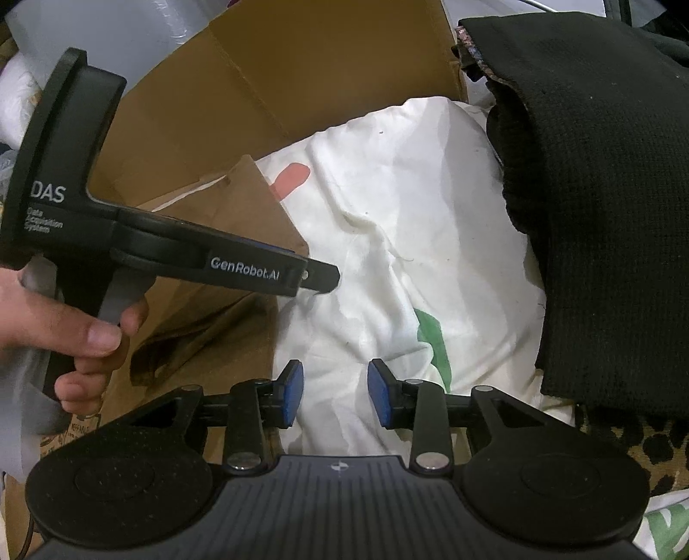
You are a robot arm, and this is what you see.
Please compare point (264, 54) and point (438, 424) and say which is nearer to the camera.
Point (438, 424)
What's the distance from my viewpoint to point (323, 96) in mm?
326 millimetres
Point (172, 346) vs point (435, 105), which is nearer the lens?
Point (172, 346)
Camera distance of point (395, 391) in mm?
102 millimetres
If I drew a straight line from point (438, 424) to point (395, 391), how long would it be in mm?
31 millimetres
